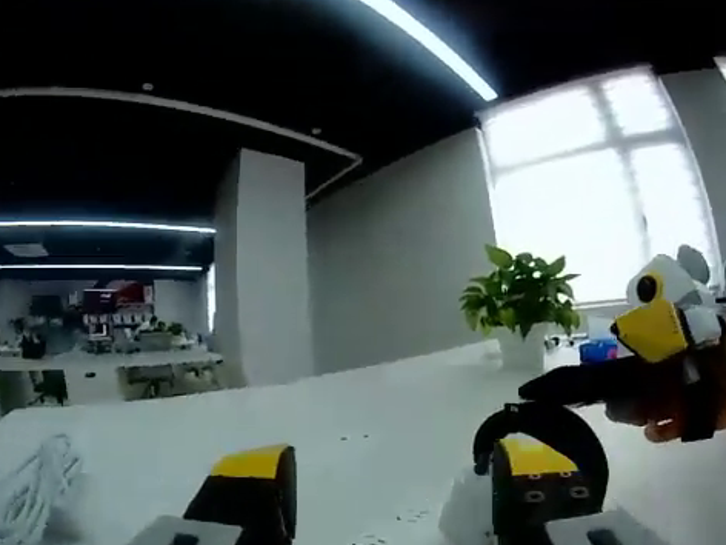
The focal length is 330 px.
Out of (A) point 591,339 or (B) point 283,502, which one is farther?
(A) point 591,339

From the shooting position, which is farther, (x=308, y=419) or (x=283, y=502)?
(x=308, y=419)

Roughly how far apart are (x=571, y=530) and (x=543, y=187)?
100.60 inches

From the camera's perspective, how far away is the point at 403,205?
313.7 centimetres

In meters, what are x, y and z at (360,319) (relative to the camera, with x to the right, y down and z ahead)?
(-0.026, 0.499, 3.455)

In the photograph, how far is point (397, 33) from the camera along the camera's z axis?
180.8 centimetres

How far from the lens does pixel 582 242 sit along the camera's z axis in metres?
1.901

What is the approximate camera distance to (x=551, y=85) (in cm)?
200.0

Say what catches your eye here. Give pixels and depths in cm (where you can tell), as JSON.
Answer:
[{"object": "potted plant", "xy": [516, 293], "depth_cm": 84.7}, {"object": "white coiled charger cable", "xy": [31, 487]}, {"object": "white desk", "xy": [342, 433], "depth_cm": 45.3}, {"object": "small white block", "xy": [468, 511], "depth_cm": 14.5}]

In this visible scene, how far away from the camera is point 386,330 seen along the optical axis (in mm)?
3177

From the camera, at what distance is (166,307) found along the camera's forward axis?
4545 mm

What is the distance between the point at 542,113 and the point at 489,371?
90.33 inches

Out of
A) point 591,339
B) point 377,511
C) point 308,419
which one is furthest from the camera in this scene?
point 591,339

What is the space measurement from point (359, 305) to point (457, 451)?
123.84 inches

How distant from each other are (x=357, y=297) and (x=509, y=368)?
2715 millimetres

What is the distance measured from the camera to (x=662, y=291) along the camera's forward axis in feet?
0.517

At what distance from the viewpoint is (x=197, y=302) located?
4948 millimetres

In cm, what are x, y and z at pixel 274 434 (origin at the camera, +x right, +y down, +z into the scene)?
(-14.0, 24.5, 44.3)
